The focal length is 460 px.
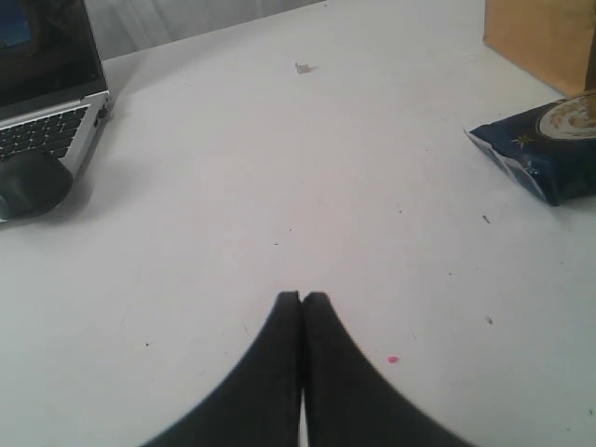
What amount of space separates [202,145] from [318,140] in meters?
0.126

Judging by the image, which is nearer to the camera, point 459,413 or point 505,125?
point 459,413

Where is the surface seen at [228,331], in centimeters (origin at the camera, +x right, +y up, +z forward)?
(-4.3, -8.0, 28.9)

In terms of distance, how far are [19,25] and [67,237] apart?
1.150ft

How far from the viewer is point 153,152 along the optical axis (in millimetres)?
486

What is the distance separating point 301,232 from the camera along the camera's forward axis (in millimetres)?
340

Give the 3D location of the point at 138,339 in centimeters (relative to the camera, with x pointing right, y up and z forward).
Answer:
(-10.3, -8.9, 30.1)

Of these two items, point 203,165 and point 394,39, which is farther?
point 394,39

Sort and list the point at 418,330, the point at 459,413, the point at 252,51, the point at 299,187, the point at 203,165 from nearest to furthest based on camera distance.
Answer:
1. the point at 459,413
2. the point at 418,330
3. the point at 299,187
4. the point at 203,165
5. the point at 252,51

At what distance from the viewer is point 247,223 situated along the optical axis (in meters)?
0.362

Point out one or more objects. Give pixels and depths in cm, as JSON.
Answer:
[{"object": "spaghetti packet", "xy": [545, 150], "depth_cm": 29.7}]

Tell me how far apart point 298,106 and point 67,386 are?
0.327 meters

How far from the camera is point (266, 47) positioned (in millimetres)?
639

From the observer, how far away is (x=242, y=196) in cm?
39.1

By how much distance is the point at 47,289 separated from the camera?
14.23 inches

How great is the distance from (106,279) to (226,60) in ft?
1.263

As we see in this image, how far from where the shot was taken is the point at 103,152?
51.4 centimetres

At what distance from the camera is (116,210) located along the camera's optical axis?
0.420 metres
